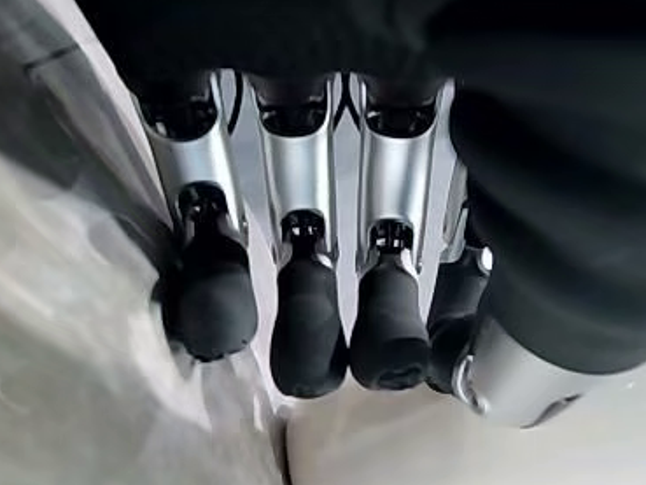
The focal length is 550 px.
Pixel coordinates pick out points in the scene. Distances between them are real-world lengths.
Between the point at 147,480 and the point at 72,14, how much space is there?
0.370 ft

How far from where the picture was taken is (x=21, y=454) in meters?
0.07

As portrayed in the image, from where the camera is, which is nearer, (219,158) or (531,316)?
(531,316)

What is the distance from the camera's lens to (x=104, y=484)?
85 millimetres

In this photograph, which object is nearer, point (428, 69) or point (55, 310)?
point (428, 69)

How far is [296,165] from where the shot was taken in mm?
132

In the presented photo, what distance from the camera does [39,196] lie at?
99 millimetres

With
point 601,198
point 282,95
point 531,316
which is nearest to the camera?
point 601,198

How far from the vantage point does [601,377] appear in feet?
0.28

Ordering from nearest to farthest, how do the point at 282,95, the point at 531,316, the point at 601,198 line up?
the point at 601,198 < the point at 531,316 < the point at 282,95

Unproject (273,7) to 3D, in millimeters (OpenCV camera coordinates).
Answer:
(-6, -28, 73)

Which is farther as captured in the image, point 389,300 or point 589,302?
point 389,300

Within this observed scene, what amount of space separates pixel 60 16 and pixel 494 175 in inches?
4.58

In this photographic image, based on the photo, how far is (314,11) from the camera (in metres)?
0.07

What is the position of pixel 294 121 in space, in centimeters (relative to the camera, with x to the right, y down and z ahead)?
(-0.6, -2.6, 12.5)

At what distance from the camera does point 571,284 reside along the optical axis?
0.229 feet

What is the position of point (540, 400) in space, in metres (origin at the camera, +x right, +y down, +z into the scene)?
(0.040, 0.029, 0.096)

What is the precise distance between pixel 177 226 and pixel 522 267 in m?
0.09

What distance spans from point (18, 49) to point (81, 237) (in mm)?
38

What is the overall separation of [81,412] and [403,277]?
7.8 cm

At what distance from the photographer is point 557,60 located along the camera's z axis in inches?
2.08

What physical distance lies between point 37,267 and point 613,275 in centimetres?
8.4

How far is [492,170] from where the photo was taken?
6.8 centimetres
